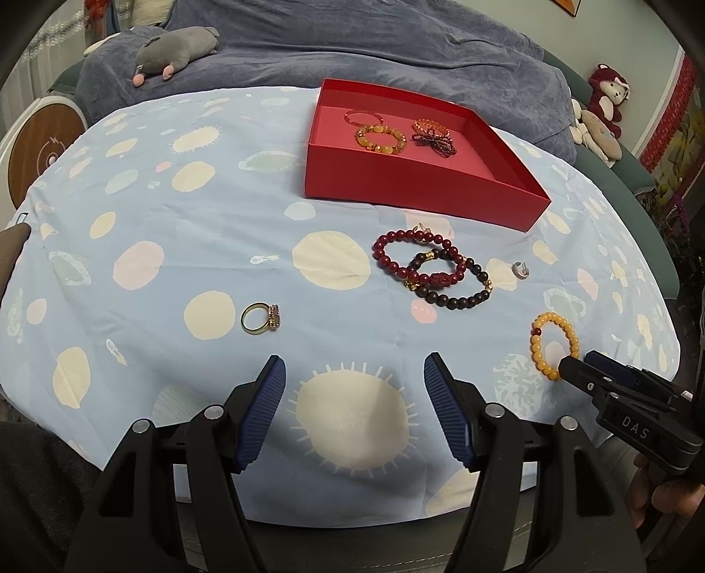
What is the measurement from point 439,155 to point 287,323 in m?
0.287

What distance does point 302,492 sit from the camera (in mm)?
105

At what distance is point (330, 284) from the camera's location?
0.175 metres

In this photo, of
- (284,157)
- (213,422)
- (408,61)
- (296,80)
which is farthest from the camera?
(408,61)

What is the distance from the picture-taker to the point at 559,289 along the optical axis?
0.710 ft

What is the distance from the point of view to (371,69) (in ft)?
2.374

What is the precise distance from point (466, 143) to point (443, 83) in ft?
2.609

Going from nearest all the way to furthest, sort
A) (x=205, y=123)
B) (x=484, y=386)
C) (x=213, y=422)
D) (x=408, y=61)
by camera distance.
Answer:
(x=213, y=422)
(x=484, y=386)
(x=205, y=123)
(x=408, y=61)

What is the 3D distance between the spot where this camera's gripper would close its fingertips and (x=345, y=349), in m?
0.023

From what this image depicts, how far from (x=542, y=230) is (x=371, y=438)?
0.985 ft

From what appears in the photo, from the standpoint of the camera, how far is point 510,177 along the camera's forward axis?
274 millimetres

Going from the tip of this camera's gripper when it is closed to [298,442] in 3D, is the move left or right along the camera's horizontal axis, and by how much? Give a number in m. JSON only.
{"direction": "left", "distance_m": 0.028}

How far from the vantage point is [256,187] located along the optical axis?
0.706 feet

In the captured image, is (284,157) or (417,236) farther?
(284,157)

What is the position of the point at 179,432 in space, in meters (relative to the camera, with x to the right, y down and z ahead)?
(-0.057, 0.048, 0.066)

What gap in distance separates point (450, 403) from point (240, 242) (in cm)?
16.7

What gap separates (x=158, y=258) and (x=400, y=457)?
0.673 ft

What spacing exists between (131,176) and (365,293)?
0.284 metres

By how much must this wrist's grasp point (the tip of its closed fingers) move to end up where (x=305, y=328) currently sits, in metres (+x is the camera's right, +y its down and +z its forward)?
(-0.028, -0.010, 0.025)

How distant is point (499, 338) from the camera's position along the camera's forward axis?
17.4cm

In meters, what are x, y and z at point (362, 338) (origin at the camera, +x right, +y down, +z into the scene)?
(0.005, 0.031, 0.158)

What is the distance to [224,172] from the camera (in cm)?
22.2

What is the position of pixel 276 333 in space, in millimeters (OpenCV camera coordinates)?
(-44, 27, 151)

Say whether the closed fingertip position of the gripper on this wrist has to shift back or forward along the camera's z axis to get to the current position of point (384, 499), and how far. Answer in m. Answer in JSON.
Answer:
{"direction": "back", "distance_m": 0.022}

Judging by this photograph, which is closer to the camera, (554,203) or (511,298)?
(511,298)

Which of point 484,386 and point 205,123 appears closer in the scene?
point 484,386

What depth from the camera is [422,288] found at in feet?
0.596
